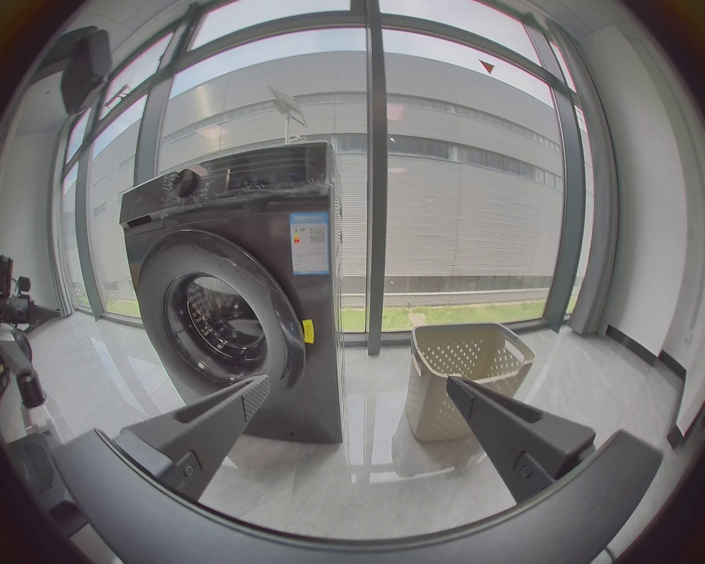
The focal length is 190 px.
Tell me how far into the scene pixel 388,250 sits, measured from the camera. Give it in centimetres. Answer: 92.4
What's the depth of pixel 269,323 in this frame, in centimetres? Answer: 37.2
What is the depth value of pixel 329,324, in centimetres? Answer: 36.9
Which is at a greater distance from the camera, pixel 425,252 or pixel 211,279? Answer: pixel 425,252
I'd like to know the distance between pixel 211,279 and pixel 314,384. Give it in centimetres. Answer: 35.4
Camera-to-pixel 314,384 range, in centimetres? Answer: 41.9
